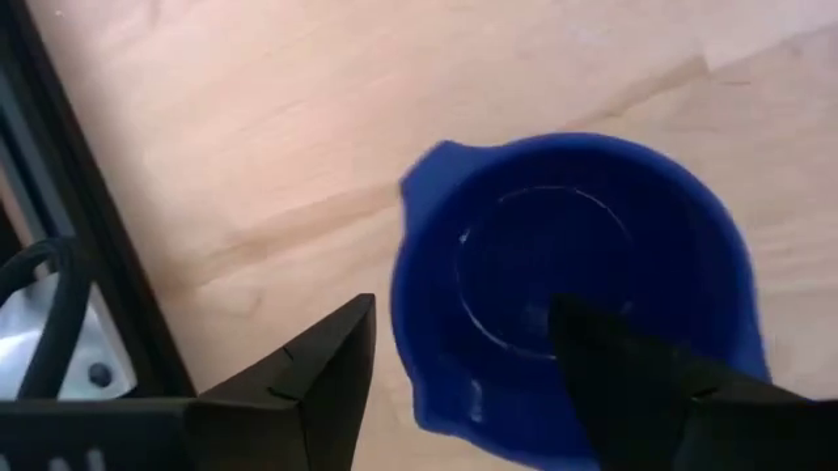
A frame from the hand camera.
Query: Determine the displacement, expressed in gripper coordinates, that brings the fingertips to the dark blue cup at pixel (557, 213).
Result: 2.9 centimeters to the right, 2.0 centimeters up, 2.3 centimeters forward
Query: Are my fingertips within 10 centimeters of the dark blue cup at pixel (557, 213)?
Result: yes
